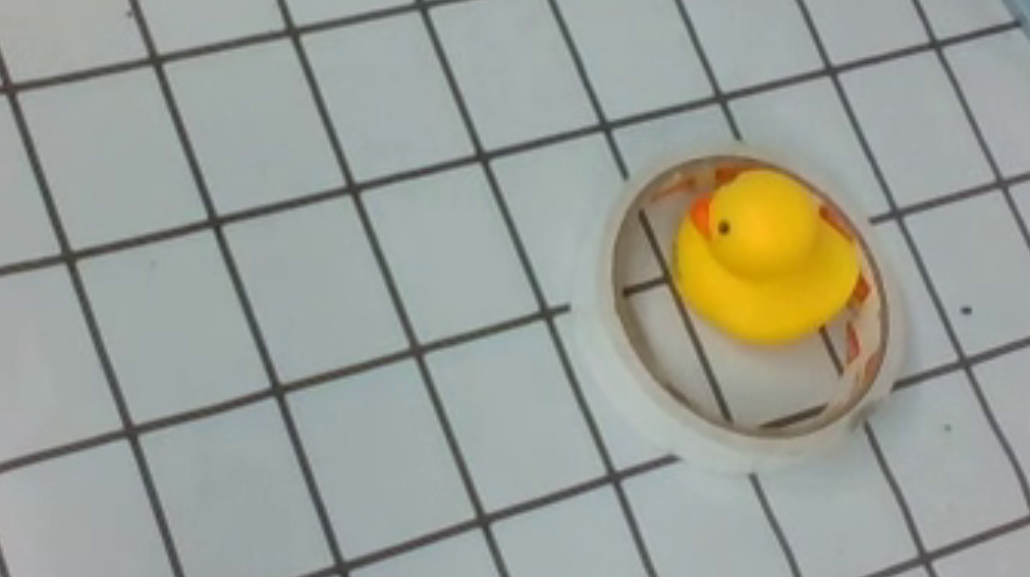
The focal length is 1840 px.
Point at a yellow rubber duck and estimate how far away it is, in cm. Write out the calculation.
Position in the image: (762, 264)
Opposite edges: (699, 199), (824, 324)
Span in pixels = sqrt((824 - 699)**2 + (324 - 199)**2) = 177 px
True span ~ 4.7 cm
Depth = focal length * true span / span in pixels = 1840 * 4.7 / 177 = 48.9 cm
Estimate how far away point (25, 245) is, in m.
0.454
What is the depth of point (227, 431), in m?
0.452
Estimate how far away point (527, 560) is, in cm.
46.4
